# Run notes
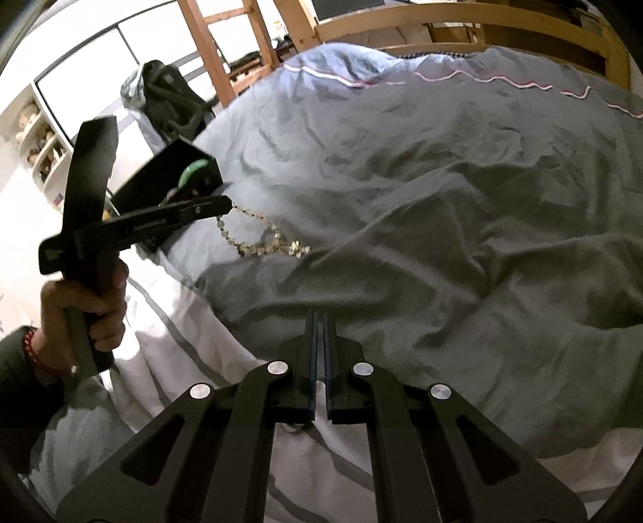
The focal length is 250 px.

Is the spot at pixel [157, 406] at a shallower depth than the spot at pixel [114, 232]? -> no
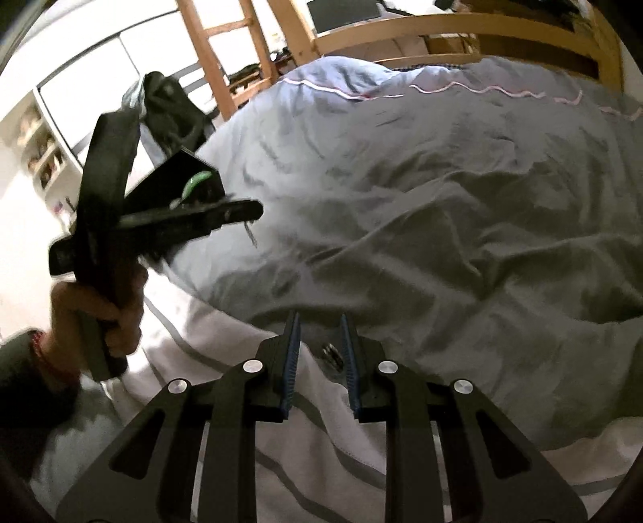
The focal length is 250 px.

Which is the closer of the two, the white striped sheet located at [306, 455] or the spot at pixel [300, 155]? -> the white striped sheet located at [306, 455]
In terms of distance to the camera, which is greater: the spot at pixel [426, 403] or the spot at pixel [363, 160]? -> the spot at pixel [363, 160]
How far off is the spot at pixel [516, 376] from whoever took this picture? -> approximately 9.5cm
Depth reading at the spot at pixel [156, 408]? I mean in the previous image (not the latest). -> approximately 15.4cm
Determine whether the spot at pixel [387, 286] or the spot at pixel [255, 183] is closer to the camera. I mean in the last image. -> the spot at pixel [387, 286]
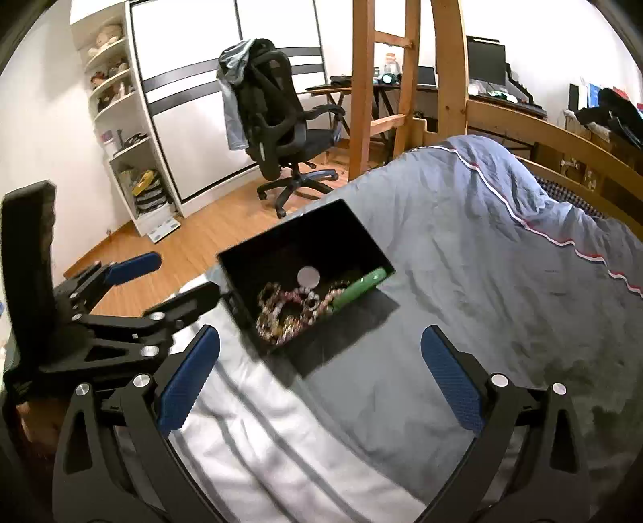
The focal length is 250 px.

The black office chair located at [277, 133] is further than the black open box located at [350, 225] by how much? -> approximately 87.7cm
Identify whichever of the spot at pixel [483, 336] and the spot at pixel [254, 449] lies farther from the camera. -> the spot at pixel [483, 336]
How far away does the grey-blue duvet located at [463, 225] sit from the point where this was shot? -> approximately 34.6cm
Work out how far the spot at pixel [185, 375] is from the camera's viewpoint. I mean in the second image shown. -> approximately 18.4cm
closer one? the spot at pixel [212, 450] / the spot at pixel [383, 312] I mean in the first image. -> the spot at pixel [212, 450]
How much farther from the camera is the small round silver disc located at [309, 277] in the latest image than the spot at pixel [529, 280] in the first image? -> 20.5cm
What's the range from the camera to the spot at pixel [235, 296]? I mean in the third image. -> approximately 25.2cm
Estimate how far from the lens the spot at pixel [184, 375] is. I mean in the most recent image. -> approximately 7.5cm
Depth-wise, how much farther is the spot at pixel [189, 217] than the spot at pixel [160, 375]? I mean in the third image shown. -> approximately 167.1cm
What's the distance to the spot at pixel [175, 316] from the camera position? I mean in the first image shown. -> approximately 22.7cm
